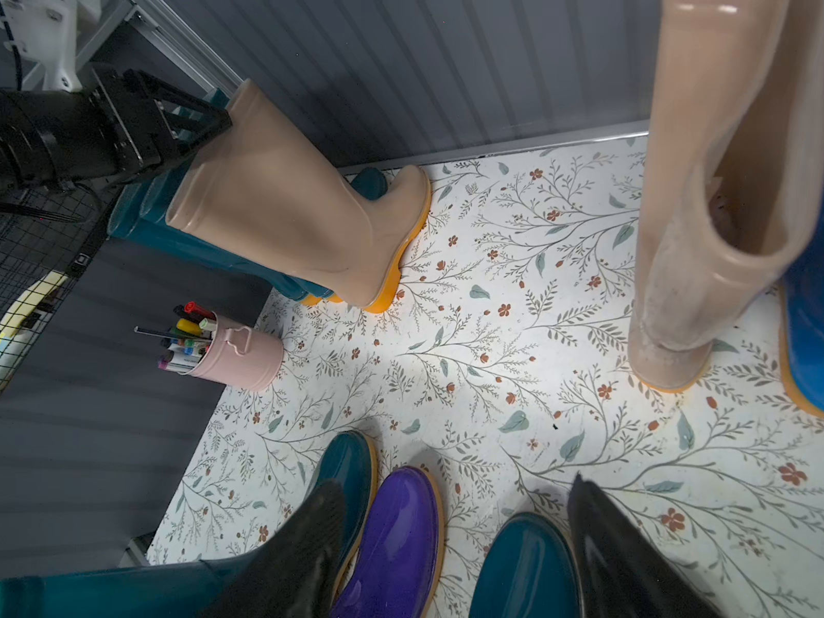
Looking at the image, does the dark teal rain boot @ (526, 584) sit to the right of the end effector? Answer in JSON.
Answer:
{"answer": true}
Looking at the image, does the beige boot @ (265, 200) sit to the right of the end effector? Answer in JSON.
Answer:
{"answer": false}
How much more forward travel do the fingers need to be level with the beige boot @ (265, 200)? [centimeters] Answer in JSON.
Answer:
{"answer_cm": 31.1}
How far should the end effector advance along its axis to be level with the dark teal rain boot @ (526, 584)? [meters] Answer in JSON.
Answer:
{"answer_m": 0.087}
